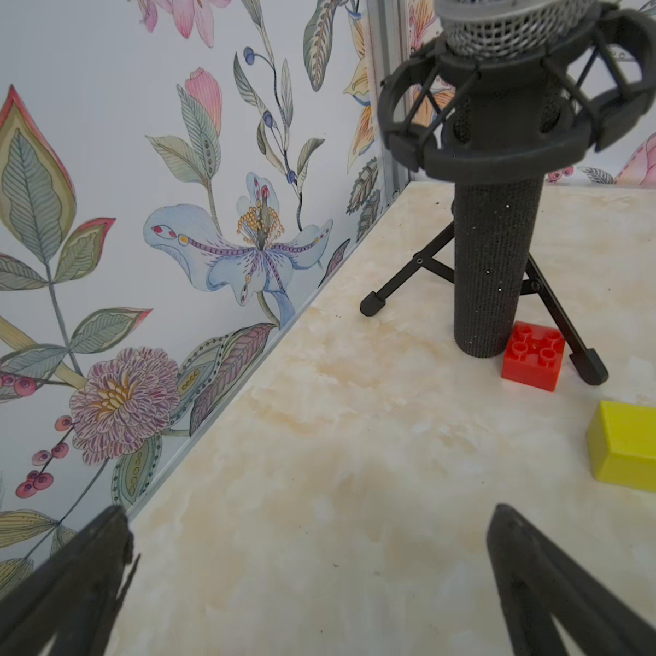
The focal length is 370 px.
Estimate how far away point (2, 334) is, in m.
0.231
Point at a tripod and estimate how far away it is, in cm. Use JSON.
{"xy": [593, 372], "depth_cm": 22.9}
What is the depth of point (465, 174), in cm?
13.0
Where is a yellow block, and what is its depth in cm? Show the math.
Location: (637, 456)
Endpoints: (631, 486), (642, 406)
Apparent size = sqrt((642 - 631)^2 + (486 - 406)^2) = 81 px
Actual size: about 3.9 cm
Distance from the camera = focal length * actual size / apparent size = 370 * 3.9 / 81 = 17.8 cm
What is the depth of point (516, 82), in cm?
12.4
